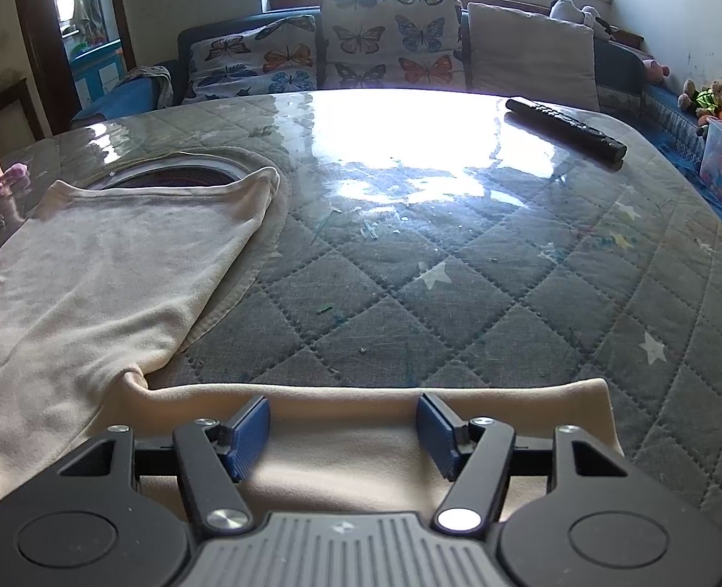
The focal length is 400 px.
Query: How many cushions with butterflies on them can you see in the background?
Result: There are two butterfly cushions.
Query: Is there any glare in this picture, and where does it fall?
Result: Yes, bright glare on the shiny tabletop
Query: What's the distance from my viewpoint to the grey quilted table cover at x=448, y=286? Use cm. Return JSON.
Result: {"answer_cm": 22.8}
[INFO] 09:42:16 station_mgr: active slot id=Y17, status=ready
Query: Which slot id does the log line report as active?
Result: Y17
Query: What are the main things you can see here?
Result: Cream cloth, quilted cover, remote, cushions, soft toys, gripper
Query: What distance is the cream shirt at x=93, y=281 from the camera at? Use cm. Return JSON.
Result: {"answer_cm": 24.3}
